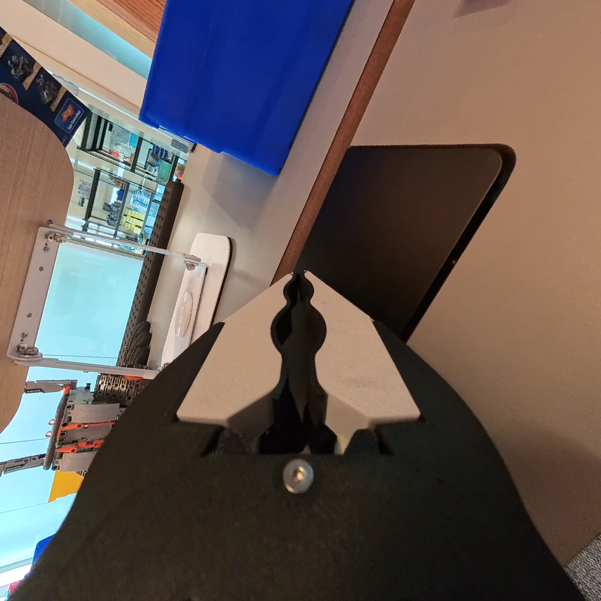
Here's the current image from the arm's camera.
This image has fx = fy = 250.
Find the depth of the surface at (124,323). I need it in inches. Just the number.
85.3
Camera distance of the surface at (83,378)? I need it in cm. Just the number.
231.5
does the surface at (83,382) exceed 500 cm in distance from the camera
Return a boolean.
False
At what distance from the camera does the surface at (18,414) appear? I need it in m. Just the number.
2.134
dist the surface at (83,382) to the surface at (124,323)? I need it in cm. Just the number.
73.0
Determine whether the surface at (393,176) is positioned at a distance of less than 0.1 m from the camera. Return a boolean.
False
